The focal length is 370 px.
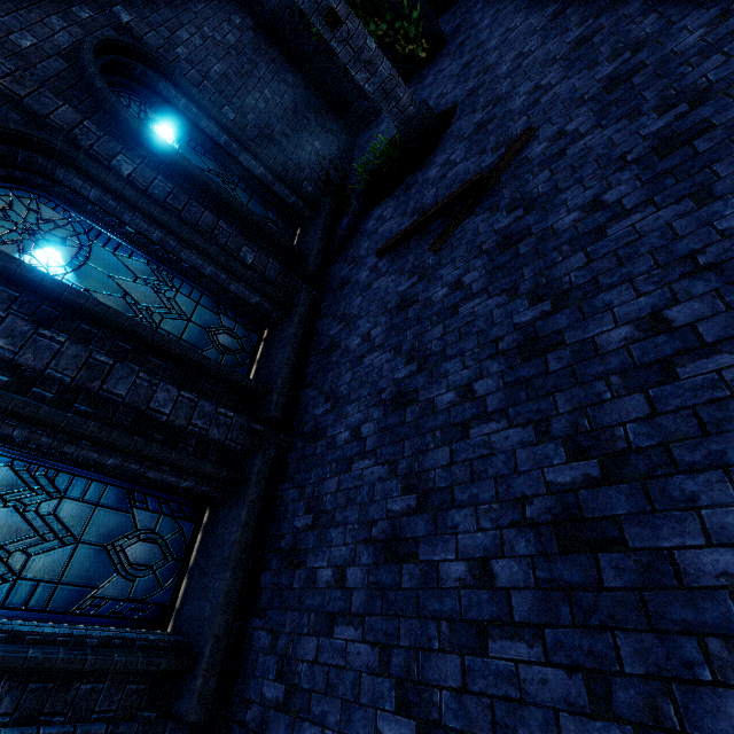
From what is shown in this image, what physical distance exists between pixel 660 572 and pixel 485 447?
4.29ft

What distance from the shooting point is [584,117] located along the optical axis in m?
4.15

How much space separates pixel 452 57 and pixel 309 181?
4.40 m

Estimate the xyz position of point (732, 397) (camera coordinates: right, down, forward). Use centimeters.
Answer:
(207, 17, 208)

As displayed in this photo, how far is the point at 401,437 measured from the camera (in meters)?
3.79

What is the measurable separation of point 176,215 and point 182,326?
1.68 metres

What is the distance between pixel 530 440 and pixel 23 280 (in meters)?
4.96

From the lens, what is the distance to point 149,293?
5.11 m

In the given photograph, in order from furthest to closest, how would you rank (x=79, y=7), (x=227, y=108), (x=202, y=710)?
(x=227, y=108) → (x=79, y=7) → (x=202, y=710)

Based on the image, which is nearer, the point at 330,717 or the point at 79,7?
the point at 330,717

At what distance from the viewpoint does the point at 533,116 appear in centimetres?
490

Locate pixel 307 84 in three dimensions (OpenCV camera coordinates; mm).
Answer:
(-1645, -7872, 10219)

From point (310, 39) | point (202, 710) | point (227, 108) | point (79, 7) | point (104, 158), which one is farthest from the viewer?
point (310, 39)

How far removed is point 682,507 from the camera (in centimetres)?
201

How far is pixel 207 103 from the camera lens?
21.3ft

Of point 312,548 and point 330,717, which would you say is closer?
point 330,717

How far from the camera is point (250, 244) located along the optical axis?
6.22 m

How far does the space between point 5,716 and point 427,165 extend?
8215 mm

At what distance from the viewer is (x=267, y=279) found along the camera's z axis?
631 cm

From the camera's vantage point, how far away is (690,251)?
8.62 ft

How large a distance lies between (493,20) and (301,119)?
4.70 m

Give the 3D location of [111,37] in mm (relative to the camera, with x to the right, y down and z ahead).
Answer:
(-3775, -4878, 5430)

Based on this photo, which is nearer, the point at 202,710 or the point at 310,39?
the point at 202,710
